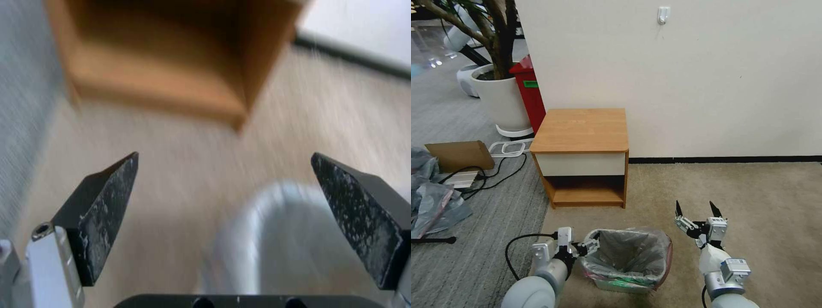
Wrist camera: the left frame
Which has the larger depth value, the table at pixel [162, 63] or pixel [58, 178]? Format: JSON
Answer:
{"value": "table at pixel [162, 63]"}
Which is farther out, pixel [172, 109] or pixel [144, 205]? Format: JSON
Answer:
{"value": "pixel [172, 109]"}
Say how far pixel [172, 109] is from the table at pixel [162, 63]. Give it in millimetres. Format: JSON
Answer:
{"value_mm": 82}
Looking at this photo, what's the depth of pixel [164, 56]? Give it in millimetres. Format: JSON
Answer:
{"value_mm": 487}
